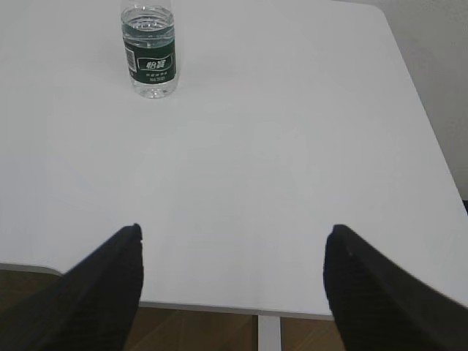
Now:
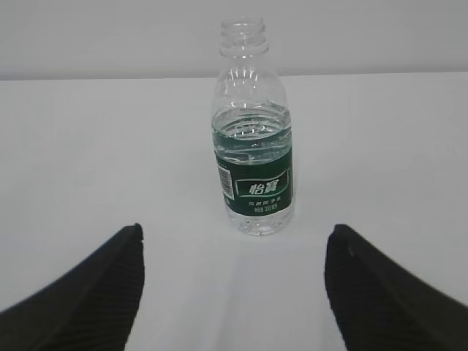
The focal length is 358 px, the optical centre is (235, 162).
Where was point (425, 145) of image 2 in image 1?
[266, 48]
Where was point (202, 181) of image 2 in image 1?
[111, 61]
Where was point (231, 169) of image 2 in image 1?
[134, 50]
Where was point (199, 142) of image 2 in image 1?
[107, 30]
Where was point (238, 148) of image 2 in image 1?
[139, 37]
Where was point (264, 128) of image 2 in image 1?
[156, 24]
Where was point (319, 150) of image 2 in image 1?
[199, 45]
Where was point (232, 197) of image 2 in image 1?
[135, 70]
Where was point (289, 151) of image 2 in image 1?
[172, 41]
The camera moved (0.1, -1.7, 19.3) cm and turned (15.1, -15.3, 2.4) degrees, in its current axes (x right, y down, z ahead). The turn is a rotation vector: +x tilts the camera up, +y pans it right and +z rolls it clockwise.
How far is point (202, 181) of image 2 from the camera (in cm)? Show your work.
Same point in image 1: (111, 61)
Lens distortion: small
Without the rotation = (111, 61) rotated by (-15.1, 15.3, -2.4) degrees = (212, 164)
Shift in y = 164 - 181 = -17 px
Pixels from centre = 164 - 162 = 2 px
Depth = (focal length × move down - pixels from centre × move ahead) / shift = (358 × (-1.7) - 2 × 19.3) / (-17) = (-608.6 - 38.6) / (-17) = -647.2 / (-17) = 38.1 cm
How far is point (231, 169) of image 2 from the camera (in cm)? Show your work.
Same point in image 1: (134, 50)
Lens distortion: small
Without the rotation = (134, 50) rotated by (-15.1, 15.3, -2.4) degrees = (232, 153)
Shift in y = 153 - 169 = -16 px
Pixels from centre = 153 - 162 = -9 px
Depth = (focal length × move down - pixels from centre × move ahead) / shift = (358 × (-1.7) - (-9) × 19.3) / (-16) = (-608.6 - (-173.7)) / (-16) = -434.9 / (-16) = 27.2 cm
